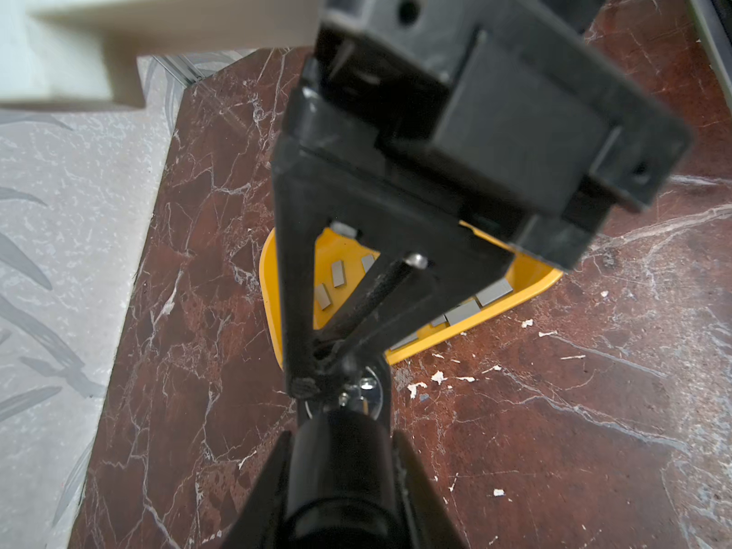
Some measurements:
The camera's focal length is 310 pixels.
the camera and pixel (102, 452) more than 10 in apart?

Yes

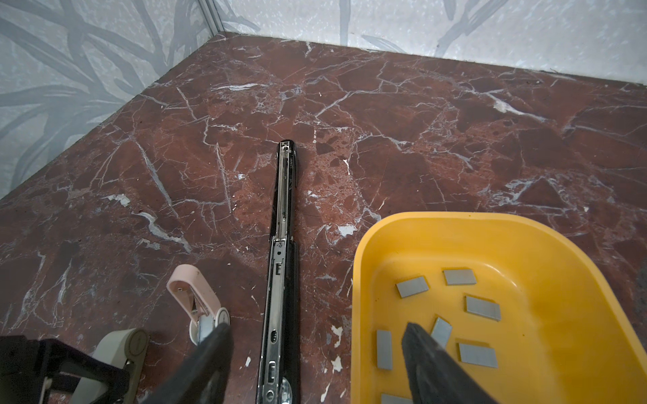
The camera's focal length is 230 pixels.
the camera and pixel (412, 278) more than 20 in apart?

No

